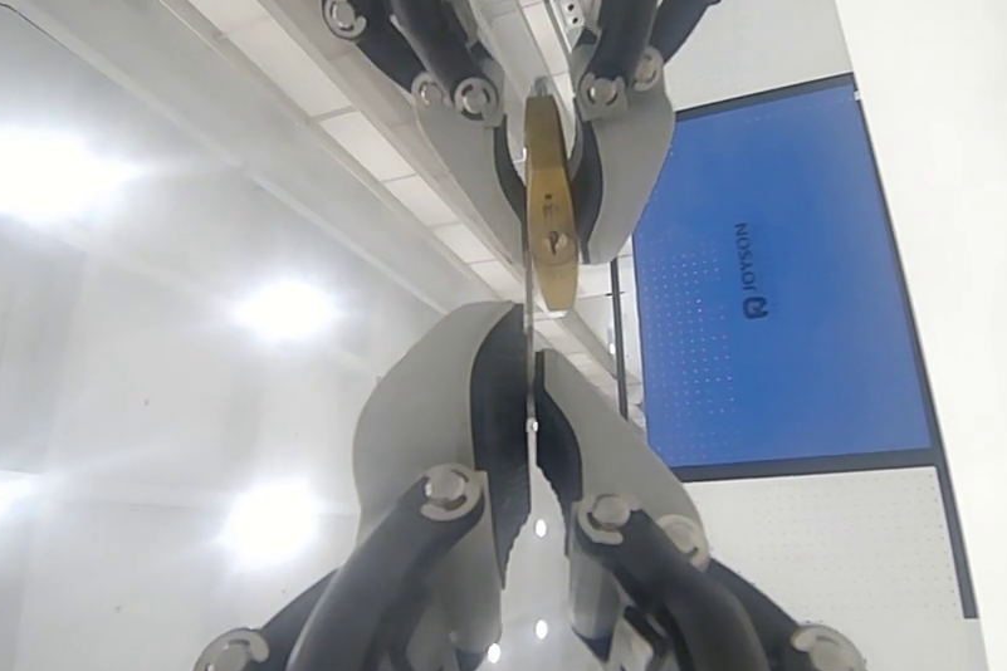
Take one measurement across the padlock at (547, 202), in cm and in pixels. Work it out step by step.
Actual span ≈ 5.4 cm
Opposite edges: (534, 95), (562, 313)
Span in pixels = √((562 − 534)² + (313 − 95)²) = 220 px
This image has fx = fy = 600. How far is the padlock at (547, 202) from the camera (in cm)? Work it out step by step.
Depth = focal length × actual span ÷ span in pixels = 600 × 5.4 ÷ 220 = 14.7 cm
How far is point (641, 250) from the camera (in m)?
2.390
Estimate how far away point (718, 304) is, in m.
2.238
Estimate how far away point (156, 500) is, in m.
4.112
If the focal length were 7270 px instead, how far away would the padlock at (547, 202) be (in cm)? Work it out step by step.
Depth = focal length × actual span ÷ span in pixels = 7270 × 5.4 ÷ 220 = 178.4 cm
